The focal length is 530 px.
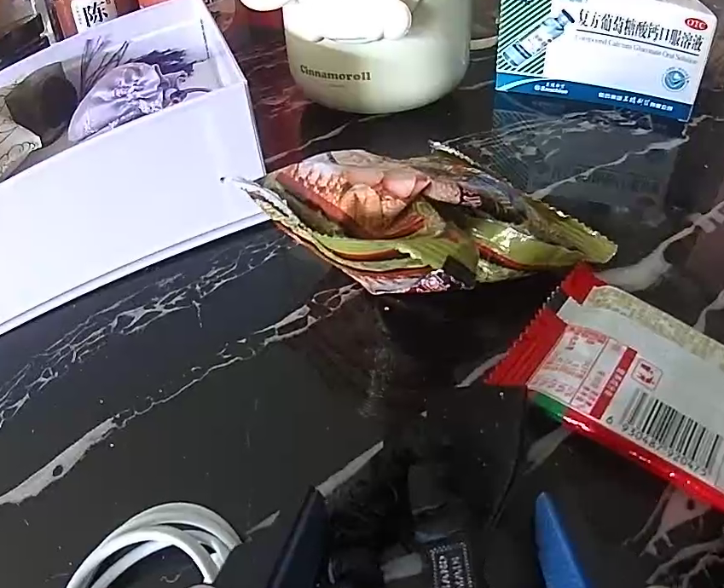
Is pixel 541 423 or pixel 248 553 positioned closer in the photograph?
pixel 248 553

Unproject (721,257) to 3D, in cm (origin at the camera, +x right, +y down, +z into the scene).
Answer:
(14.5, -1.9, 17.8)

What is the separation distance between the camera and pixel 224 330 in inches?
6.81

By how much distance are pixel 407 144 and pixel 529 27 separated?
101mm

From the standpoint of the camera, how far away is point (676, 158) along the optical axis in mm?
231

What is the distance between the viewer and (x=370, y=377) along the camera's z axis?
0.506 ft

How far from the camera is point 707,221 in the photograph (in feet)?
0.639

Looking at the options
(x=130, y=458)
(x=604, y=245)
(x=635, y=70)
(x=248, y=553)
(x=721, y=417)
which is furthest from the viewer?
(x=635, y=70)

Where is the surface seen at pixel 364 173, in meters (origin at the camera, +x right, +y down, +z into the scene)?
(0.000, -0.034, 0.146)

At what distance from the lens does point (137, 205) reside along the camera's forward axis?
0.182 meters

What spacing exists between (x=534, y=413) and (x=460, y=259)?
0.049 meters

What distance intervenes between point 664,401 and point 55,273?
217 mm

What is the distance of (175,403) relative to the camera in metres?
0.155

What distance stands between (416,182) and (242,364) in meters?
0.077

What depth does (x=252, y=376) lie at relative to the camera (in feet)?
0.522

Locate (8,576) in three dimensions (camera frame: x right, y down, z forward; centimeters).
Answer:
(-11.2, 8.0, 11.6)

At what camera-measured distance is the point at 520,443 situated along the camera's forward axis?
0.123 meters

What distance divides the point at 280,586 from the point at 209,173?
5.85 inches

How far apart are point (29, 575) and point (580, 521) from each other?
0.152 meters

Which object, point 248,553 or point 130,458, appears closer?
point 248,553

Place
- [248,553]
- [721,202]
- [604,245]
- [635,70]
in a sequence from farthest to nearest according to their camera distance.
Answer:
[635,70] > [721,202] > [604,245] > [248,553]

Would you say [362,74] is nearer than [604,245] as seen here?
No

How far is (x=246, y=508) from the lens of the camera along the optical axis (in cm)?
12.9
